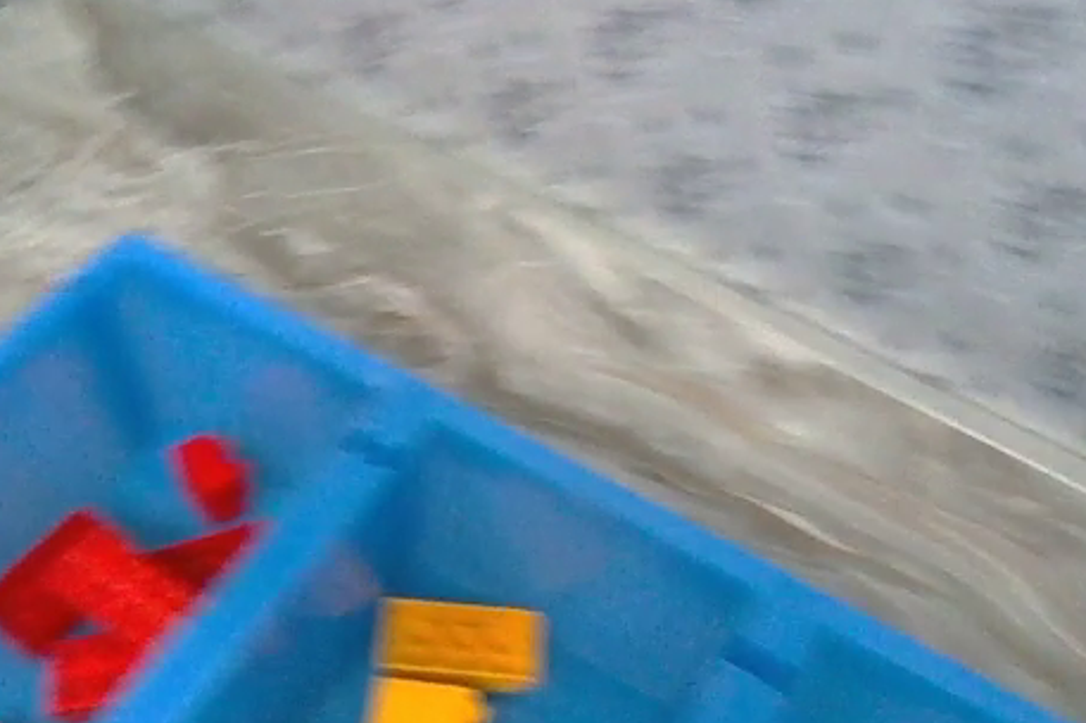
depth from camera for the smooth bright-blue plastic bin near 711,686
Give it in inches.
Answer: Around 11.6 in.
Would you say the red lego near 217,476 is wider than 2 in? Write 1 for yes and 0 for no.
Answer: 0
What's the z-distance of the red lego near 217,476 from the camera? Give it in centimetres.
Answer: Roughly 42.3 cm.
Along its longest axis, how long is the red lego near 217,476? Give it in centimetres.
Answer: Looks like 4.2 cm.
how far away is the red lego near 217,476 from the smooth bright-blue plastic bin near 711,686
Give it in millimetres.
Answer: I'd say 237 mm.
